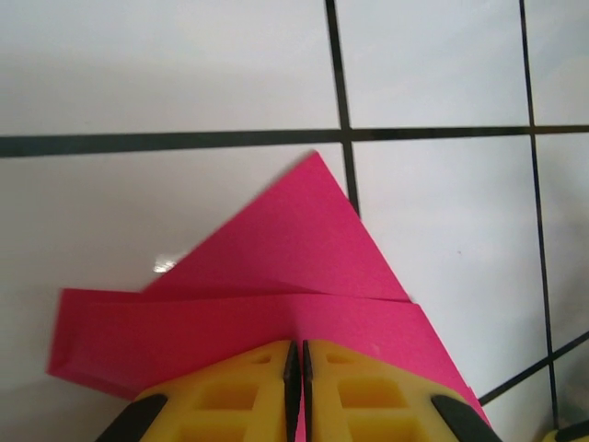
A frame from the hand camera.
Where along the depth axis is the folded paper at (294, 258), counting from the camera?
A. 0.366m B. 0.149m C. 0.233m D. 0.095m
D

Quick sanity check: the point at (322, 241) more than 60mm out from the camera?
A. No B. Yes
B

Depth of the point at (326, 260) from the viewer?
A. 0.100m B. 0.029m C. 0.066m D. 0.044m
A

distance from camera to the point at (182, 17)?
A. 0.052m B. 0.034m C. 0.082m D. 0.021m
C

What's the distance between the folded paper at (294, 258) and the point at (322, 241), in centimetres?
1.0cm

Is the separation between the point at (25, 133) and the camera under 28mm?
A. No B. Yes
A

